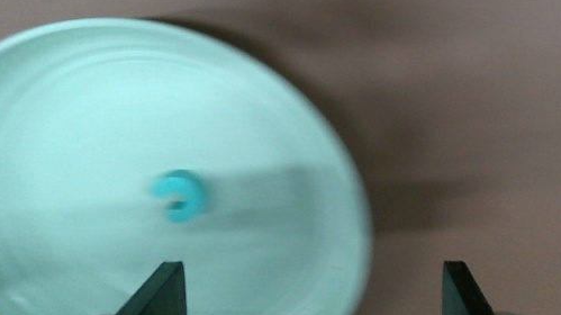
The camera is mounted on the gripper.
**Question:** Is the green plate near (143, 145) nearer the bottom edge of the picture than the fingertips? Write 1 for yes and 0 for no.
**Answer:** 0

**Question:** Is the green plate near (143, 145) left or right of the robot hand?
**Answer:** Left

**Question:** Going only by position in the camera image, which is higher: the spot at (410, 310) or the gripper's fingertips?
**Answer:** The gripper's fingertips

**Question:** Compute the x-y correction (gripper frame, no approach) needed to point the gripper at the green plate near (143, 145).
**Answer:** Left by 0.082 m and up by 0.041 m

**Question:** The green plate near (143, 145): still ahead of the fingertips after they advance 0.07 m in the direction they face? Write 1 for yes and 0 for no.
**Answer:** 0

